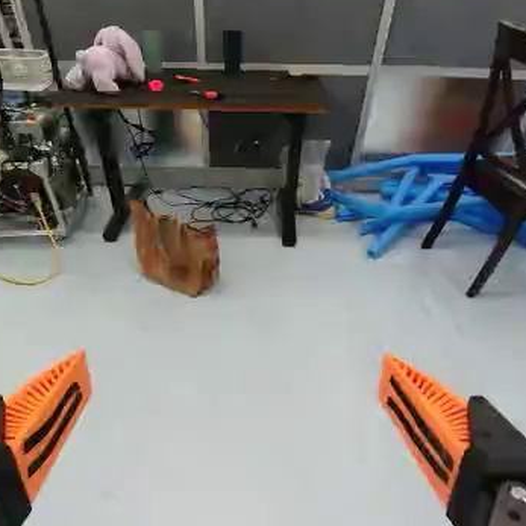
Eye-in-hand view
Operator: Measured side to side, is the brown bag at 176,250 larger than 0.2 m?
Robot: yes
Operator: The blue tubes at 397,199 or the desk at 269,97: which one is nearer the camera?
Robot: the desk
